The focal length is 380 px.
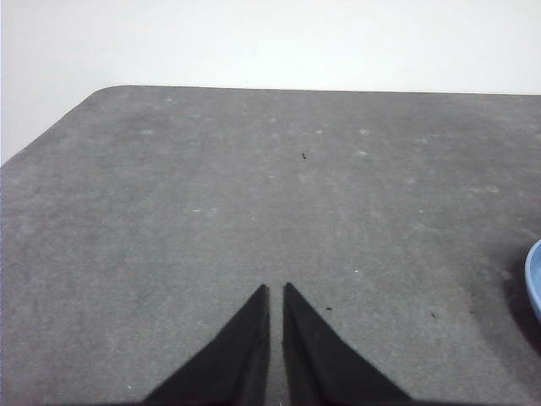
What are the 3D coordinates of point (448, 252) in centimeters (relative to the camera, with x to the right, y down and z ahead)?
(14.7, 4.2, 33.1)

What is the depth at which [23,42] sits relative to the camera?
0.65 meters

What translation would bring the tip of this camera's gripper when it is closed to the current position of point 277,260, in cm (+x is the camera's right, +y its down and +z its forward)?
(0.0, 1.8, 19.1)

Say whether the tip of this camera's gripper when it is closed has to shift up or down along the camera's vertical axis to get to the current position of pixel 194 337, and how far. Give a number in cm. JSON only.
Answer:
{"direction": "down", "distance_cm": 5.7}

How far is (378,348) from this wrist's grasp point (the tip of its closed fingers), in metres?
0.15

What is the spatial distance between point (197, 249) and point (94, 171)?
190 mm

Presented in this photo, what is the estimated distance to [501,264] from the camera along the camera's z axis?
0.32m

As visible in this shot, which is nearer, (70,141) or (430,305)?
(430,305)

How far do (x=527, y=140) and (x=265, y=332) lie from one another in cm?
58.0

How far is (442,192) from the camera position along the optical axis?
416 mm

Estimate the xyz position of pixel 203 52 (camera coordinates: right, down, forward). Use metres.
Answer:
(-0.128, -0.262, 0.670)

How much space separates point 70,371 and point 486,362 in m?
0.25

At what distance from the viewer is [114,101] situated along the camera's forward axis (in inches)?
24.87

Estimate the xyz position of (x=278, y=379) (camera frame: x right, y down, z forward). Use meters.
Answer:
(0.001, 0.104, 0.227)

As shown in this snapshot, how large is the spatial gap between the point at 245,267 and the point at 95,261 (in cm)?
11.9

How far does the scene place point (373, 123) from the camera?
0.58 m

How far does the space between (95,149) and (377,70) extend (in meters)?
0.49

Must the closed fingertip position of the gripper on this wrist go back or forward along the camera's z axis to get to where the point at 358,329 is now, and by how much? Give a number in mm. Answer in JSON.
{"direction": "forward", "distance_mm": 136}

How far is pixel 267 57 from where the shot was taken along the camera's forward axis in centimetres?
67.8

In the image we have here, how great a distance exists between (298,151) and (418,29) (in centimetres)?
35.8

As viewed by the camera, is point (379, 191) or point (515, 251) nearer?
point (515, 251)

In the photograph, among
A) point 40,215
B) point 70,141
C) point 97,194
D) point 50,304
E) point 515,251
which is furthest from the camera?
point 70,141

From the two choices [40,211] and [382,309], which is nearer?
[382,309]

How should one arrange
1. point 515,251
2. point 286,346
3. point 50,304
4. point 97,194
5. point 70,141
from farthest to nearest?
point 70,141 > point 97,194 > point 515,251 > point 50,304 > point 286,346

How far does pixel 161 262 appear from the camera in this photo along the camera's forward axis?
30.8 centimetres

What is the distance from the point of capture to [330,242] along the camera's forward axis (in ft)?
1.11

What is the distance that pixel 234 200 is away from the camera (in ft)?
1.28
